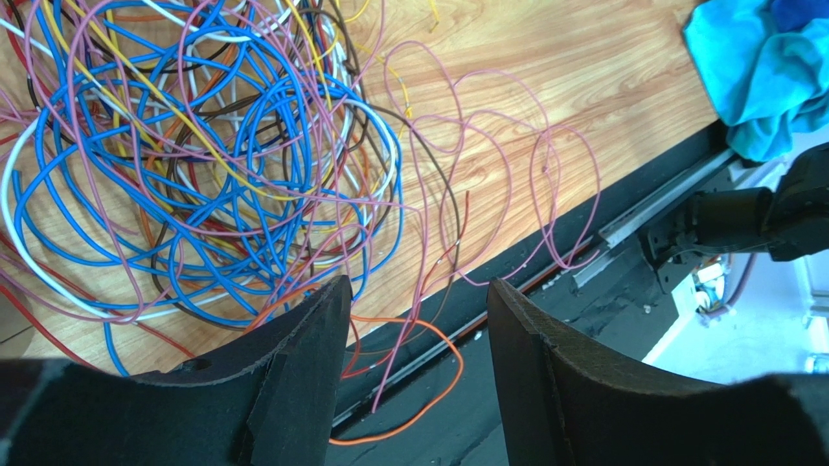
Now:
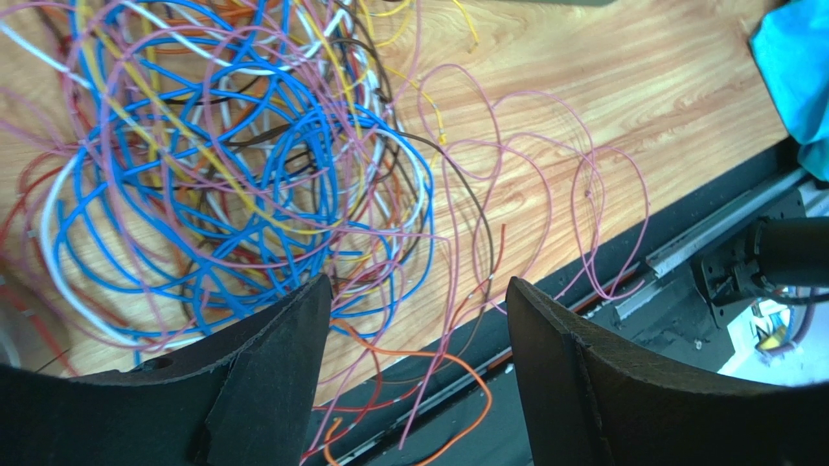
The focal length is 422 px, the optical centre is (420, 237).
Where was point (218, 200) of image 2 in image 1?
[187, 173]
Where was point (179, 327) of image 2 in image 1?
[151, 299]
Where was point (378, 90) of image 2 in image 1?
[346, 62]
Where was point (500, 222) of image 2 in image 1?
[464, 195]
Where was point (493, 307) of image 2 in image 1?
[461, 277]
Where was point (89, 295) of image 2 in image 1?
[53, 269]
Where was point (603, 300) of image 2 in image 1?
[562, 270]
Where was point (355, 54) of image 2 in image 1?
[322, 26]
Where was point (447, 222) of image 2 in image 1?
[416, 195]
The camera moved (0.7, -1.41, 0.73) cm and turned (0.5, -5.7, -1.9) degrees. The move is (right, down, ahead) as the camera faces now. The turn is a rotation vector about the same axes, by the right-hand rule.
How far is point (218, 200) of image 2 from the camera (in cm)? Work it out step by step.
In image 1: (187, 173)
Lens distortion: small
Without the rotation = (187, 173) rotated by (-0.5, 5.7, 1.9) degrees = (241, 173)
Disparity in y = 173 - 200 = -27 px
Pixels from centre = 173 - 237 = -64 px
Depth = (focal length * move down - pixels from centre * move ahead) / disparity = (422 * (-1.41) - (-64) * 0.73) / (-27) = (-595.02 - (-46.72)) / (-27) = -548.3 / (-27) = 20.3 cm
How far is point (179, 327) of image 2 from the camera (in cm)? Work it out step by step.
In image 1: (151, 299)
Lens distortion: small
Without the rotation = (151, 299) rotated by (-0.5, 5.7, 1.9) degrees = (205, 291)
Disparity in y = 291 - 327 = -36 px
Pixels from centre = 291 - 237 = 54 px
Depth = (focal length * move down - pixels from centre * move ahead) / disparity = (422 * (-1.41) - 54 * 0.73) / (-36) = (-595.02 - 39.42) / (-36) = -634.44 / (-36) = 17.6 cm
